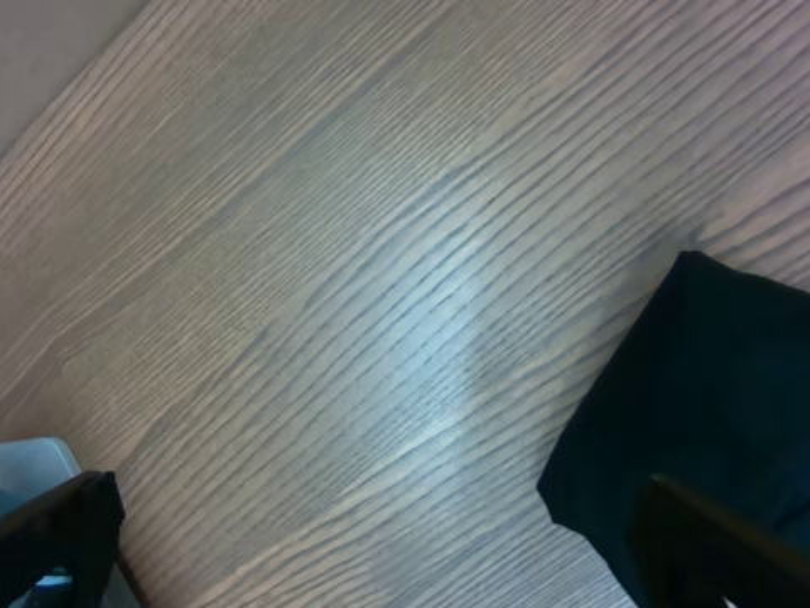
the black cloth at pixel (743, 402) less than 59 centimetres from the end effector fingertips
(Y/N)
Y.

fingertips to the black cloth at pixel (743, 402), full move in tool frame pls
Right 18.8 centimetres, then down 9.1 centimetres, then forward 16.1 centimetres.

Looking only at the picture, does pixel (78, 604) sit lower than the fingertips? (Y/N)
Y.

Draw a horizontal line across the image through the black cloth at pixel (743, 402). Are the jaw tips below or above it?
Below.

